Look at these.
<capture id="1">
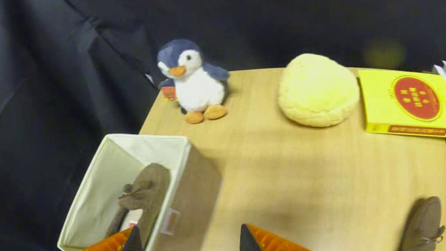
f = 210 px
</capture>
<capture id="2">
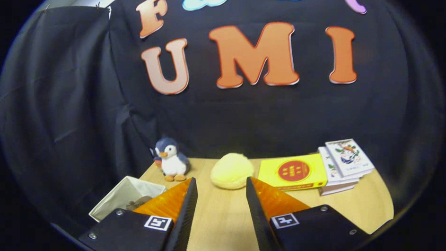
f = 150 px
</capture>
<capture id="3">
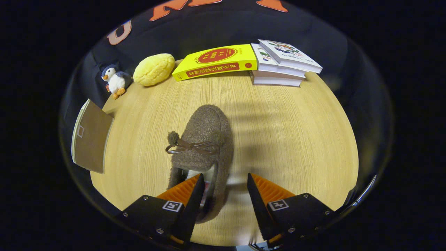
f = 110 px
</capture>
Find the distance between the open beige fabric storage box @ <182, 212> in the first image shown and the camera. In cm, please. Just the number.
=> 27.1
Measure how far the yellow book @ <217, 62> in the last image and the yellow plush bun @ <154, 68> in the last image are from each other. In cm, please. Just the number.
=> 20.9
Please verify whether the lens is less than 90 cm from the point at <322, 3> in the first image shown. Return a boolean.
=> true
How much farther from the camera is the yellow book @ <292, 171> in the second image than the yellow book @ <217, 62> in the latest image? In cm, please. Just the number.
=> 27.6
